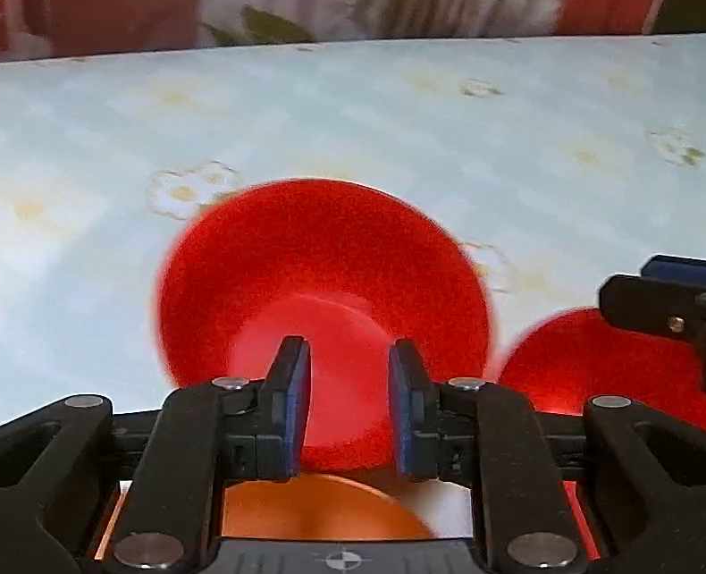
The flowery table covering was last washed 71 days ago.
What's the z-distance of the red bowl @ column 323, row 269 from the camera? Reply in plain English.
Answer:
Estimated at 27.8 centimeters.
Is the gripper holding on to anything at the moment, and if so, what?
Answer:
No, its fingers are open with nothing held between them.
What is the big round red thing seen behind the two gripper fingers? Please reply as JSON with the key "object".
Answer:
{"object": "bowl"}
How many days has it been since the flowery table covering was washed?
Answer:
71 days
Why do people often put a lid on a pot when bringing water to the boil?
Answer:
To trap heat so it boils faster
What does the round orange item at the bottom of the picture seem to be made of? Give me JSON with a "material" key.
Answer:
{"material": "plastic"}
